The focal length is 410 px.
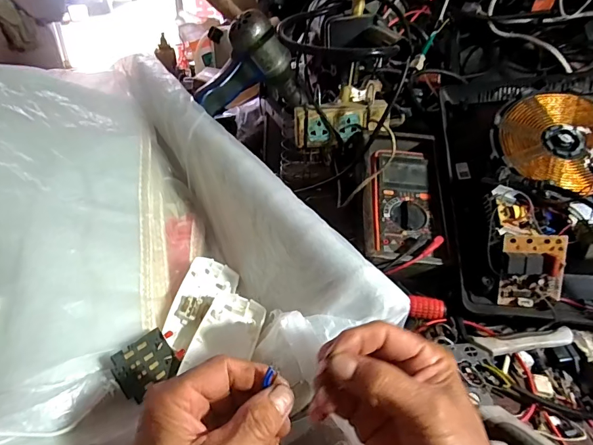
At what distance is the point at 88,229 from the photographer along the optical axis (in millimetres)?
376

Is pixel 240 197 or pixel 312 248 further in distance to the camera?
pixel 240 197

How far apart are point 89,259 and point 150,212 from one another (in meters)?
0.106

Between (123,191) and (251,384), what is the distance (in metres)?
0.287

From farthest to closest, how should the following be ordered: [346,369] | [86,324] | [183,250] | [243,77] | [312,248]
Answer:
[243,77], [183,250], [312,248], [86,324], [346,369]

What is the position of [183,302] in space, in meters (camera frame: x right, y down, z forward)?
(-0.110, 0.077, 0.382)

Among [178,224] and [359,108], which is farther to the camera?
[359,108]

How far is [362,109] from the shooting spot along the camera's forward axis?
0.587 meters

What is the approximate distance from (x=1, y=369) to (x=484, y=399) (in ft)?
1.294

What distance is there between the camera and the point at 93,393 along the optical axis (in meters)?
0.274

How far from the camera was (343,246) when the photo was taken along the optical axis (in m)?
0.364

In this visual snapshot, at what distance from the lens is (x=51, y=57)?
1021 mm

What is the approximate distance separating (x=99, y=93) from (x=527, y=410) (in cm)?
63.1

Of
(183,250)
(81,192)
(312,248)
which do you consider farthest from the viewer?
(183,250)

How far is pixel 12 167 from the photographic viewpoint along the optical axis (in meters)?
0.387

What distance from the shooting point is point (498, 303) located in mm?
464

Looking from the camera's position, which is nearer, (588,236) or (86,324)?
(86,324)

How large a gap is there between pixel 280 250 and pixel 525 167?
13.01 inches

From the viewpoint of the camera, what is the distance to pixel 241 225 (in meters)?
0.426

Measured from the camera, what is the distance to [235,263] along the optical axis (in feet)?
1.423

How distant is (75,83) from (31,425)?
0.471m

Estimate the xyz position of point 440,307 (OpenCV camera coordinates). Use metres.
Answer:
(0.149, 0.089, 0.440)

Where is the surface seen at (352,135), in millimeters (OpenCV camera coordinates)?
(80, -126, 612)
